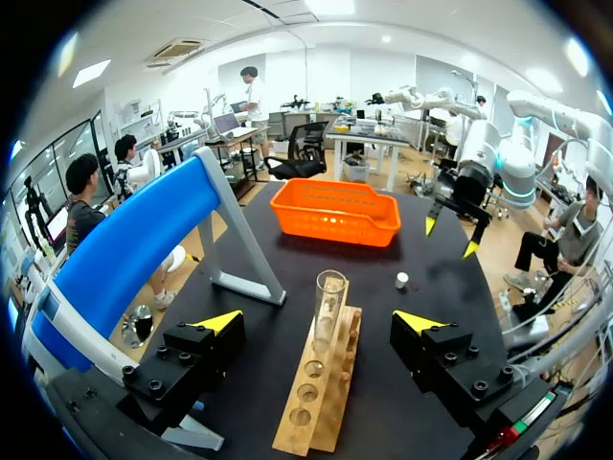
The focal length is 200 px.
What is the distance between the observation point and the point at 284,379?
0.817 feet

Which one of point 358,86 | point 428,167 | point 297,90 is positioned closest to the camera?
point 428,167

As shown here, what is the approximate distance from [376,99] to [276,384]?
1.934m

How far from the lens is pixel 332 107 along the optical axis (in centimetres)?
353.7

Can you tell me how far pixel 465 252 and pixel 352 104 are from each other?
4040 millimetres

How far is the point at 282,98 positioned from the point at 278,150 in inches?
78.96

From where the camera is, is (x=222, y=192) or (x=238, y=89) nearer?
(x=222, y=192)

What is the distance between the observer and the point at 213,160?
8.17 inches

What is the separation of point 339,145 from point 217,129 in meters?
1.258

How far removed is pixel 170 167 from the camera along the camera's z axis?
3063 mm

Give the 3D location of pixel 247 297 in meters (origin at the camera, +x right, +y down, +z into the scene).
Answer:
(-0.130, 0.110, 0.363)

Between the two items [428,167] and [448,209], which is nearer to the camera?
[448,209]

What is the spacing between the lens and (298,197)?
56.6 centimetres

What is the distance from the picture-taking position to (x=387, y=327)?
31.2 centimetres

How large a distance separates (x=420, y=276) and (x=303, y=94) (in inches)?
203.72

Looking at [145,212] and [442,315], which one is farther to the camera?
[442,315]

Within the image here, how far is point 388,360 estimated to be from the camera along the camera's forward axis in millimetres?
266

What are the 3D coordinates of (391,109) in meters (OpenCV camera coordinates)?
(1.450, -2.505, 3.144)

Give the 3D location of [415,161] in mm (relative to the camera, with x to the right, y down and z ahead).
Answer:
(1910, -1506, 3381)

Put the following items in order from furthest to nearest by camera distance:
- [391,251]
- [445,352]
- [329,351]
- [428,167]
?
[428,167], [391,251], [329,351], [445,352]

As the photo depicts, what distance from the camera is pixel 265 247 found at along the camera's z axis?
468 mm

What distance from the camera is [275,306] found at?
0.351m

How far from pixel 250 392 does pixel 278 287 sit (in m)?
0.186
